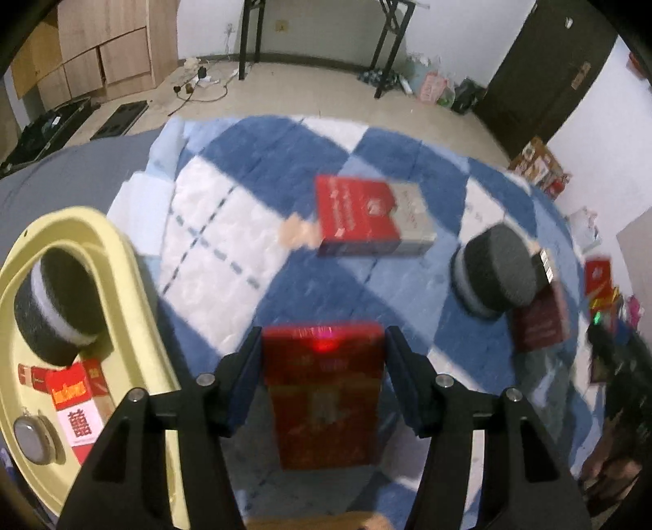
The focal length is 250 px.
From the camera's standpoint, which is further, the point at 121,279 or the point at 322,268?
the point at 322,268

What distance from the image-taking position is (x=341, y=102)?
109.6 centimetres

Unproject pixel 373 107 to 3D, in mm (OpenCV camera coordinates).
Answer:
(277, -887, 1144)

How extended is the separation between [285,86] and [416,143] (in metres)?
1.231

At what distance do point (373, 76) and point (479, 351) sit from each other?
1.706 metres

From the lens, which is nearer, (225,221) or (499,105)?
(225,221)

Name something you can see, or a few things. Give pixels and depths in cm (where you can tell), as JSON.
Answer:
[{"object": "black sponge disc", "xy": [54, 304]}, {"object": "dark red cigarette pack", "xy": [323, 395], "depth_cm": 11.3}, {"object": "yellow tray", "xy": [122, 278], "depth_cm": 10.7}]

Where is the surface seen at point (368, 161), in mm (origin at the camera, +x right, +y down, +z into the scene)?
(43, -101, 216)

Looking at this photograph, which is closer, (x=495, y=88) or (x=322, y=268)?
(x=322, y=268)

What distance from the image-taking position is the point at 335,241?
0.162 m

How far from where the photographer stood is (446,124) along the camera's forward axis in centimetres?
126.8

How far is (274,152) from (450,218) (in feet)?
0.558

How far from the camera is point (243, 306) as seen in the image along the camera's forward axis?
0.496 ft

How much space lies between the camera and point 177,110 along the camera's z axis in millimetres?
866

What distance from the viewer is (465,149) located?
1.178 meters

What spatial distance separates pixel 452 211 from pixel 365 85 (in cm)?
153.6

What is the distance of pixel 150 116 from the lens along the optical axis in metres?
0.822

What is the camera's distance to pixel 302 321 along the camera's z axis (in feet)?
0.507
